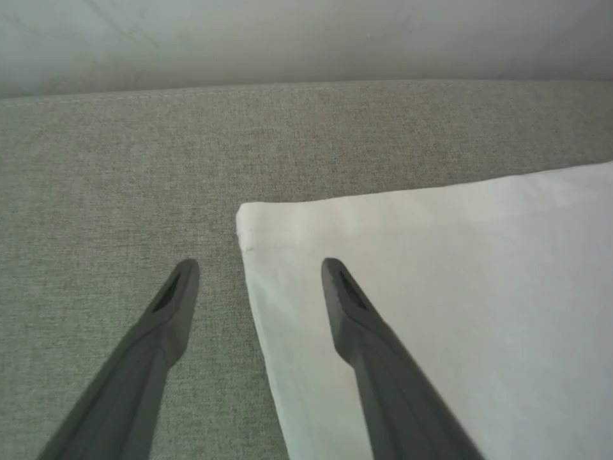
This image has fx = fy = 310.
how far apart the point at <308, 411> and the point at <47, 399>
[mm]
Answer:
110mm.
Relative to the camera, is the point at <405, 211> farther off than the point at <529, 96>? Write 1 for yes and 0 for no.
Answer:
0
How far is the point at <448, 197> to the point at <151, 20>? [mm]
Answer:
245mm.
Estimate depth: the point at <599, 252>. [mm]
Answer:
152mm.
